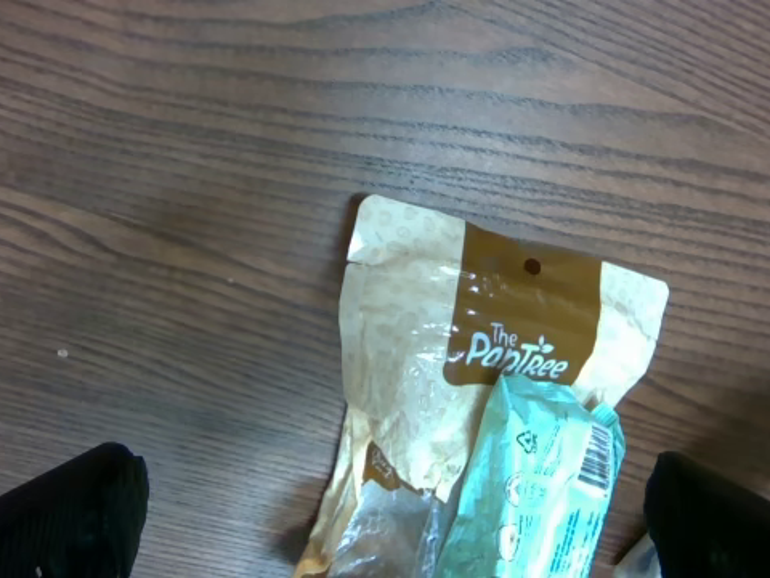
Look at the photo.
(1) How far left or right should I steer the arm to line up with the small teal pack near (541, 474)? A rough figure will do. Say it as you would aloud.
Solution: right fifty-eight millimetres
(2) Sideways adjustment for the tan pouch? A rough figure will do. Say it as you would aloud.
Solution: right thirty-two millimetres
(3) Along the gripper's forward direction, how far do the fingertips have left to the tan pouch? A rough figure will do. Say it as you would aloud.
Solution: one hundred eight millimetres
(4) Along the gripper's pointing direction, would the small teal pack near (541, 474) lie beyond a 100 millimetres advance? Reply YES or NO.
Solution: NO
